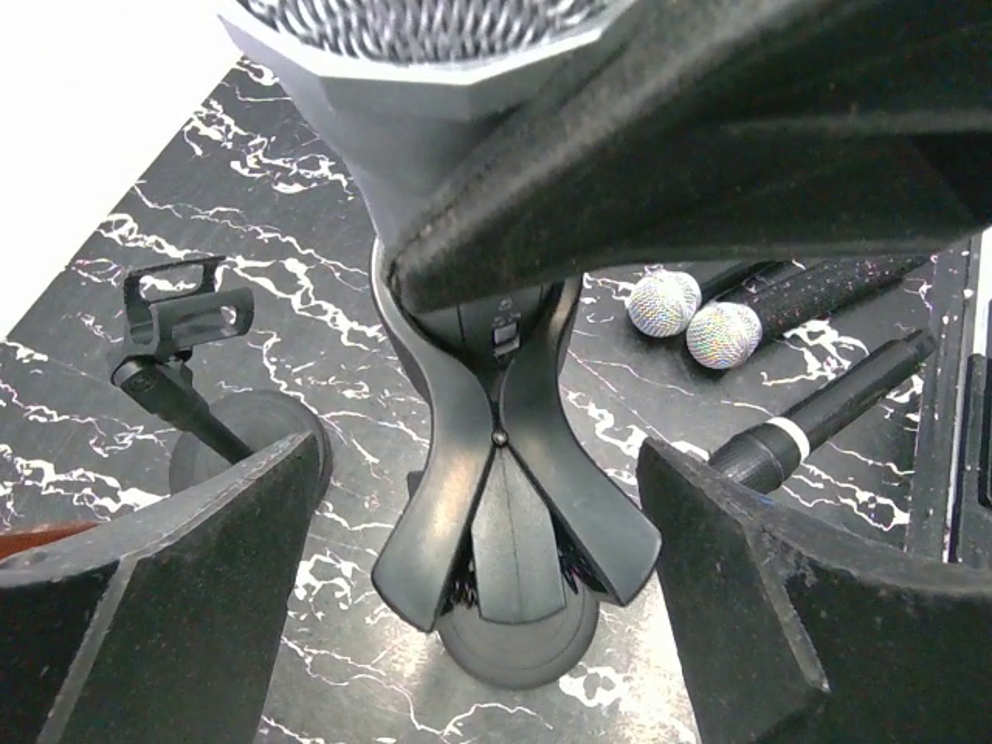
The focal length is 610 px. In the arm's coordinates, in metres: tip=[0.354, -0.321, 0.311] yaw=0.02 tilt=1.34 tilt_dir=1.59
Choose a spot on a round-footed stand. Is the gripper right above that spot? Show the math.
Round-footed stand: pixel (512, 657)
Where the gripper would land: (476, 451)
Gap right in the picture ~ 0.024 m
Gap up in the picture ~ -0.036 m
Picture right, in the arm's axes = (cos(yaw), sin(yaw)) = (cos(0.02), sin(0.02)) = (1.000, 0.020)
Picture up, in the arm's axes = (-sin(yaw), cos(yaw)) = (-0.020, 1.000)
Move = gap right * picture right + gap up * picture up = 0.024 * (1.000, 0.020) + (-0.036) * (-0.020, 1.000) = (0.025, -0.036) m
Target = tip + move = (0.354, -0.321) + (0.025, -0.036) = (0.379, -0.357) m
Length of the move = sqrt(0.025**2 + (-0.036)**2) = 0.044 m
Lined up (within 0.02 m)? 0.044 >= 0.02, so no
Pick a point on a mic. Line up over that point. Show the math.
Mic: pixel (724, 334)
Where the gripper would land: (476, 451)
Gap right in the picture ~ 0.182 m
Gap up in the picture ~ 0.179 m
Picture right, in the arm's axes = (cos(yaw), sin(yaw)) = (cos(0.02), sin(0.02)) = (1.000, 0.020)
Picture up, in the arm's axes = (-sin(yaw), cos(yaw)) = (-0.020, 1.000)
Move = gap right * picture right + gap up * picture up = 0.182 * (1.000, 0.020) + 0.179 * (-0.020, 1.000) = (0.178, 0.183) m
Target = tip + move = (0.354, -0.321) + (0.178, 0.183) = (0.532, -0.138) m
Length of the move = sqrt(0.178**2 + 0.183**2) = 0.255 m
Lined up already (within 0.02 m)? 0.255 >= 0.02, so no
